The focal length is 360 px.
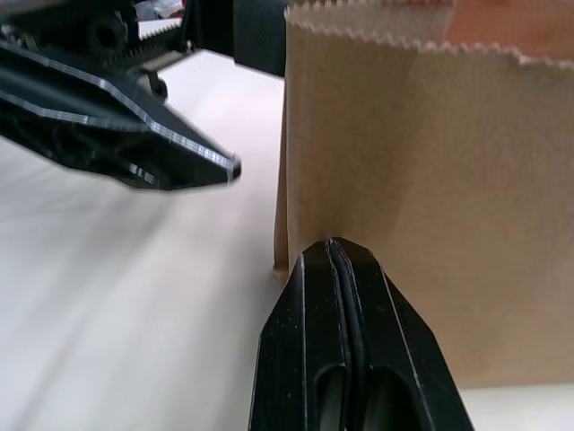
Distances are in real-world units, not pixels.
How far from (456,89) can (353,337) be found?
0.048 m

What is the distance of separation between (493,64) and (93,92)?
8.9 cm

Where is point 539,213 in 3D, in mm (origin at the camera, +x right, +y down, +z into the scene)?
(57, 0, 78)

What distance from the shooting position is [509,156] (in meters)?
0.071

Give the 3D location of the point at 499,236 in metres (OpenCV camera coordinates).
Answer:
(0.050, 0.005, 0.083)

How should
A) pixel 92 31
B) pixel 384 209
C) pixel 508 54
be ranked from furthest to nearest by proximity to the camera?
pixel 92 31, pixel 384 209, pixel 508 54

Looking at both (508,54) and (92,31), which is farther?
(92,31)

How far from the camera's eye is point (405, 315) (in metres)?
0.064

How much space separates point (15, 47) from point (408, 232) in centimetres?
11.0

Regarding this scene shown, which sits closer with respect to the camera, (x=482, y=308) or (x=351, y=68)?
(x=351, y=68)

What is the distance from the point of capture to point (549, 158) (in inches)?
2.77

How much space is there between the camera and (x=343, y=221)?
0.087 metres

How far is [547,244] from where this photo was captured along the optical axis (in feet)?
0.274

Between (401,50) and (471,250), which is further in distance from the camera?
(471,250)

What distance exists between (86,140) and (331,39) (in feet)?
0.210

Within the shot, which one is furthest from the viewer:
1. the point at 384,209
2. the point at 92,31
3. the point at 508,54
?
the point at 92,31

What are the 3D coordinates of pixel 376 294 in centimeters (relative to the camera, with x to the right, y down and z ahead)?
(1.7, 1.5, 6.6)

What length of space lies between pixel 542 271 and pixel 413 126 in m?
0.055

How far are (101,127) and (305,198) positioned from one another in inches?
2.06

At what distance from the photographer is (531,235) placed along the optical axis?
8.2cm

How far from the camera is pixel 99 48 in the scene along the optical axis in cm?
12.1

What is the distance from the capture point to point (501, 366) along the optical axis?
0.119 metres

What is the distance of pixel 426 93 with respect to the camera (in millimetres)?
65
